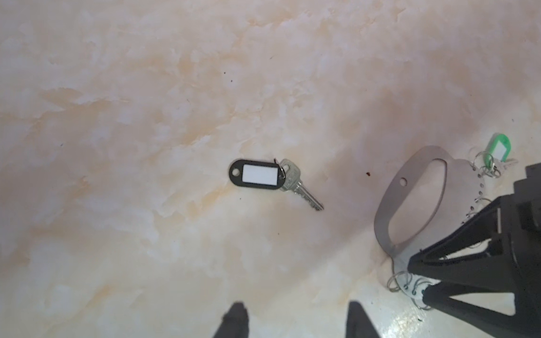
Say which is nearer to the lens: the black oblong tag at (261, 174) or the bright green oblong tag at (499, 148).
A) the black oblong tag
B) the bright green oblong tag
Answer:
A
Checking: how far is pixel (115, 226) from my camera right now?
A) 9.9 inches
B) 3.2 inches
C) 5.6 inches
Answer:
A
Which is at less depth: pixel (236, 32) or pixel (76, 305)?
A) pixel (236, 32)
B) pixel (76, 305)
Answer:
B
What distance separates pixel (225, 197) from the bright green oblong tag at (499, 148)?
A) 18.5 inches
B) 7.9 inches
C) 12.1 inches
D) 28.4 inches
Answer:
C
Depth reading at pixel (115, 92)?
A) 10.7 inches
B) 15.1 inches
Answer:
A
